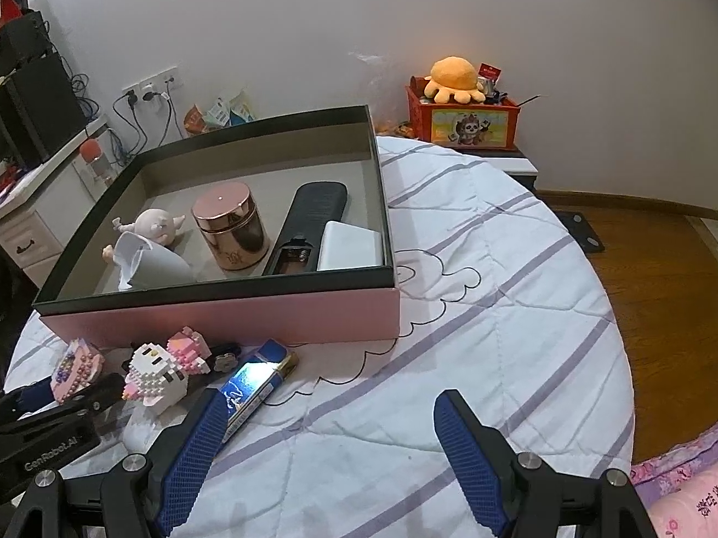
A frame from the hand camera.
Q1. Turned upside down by a half turn, would the image show the rose-gold canister in its right half?
A1. yes

Q2. To find the rose-gold canister in a copy of this photo flipped top-to-bottom, should you look on the left or right?
A2. left

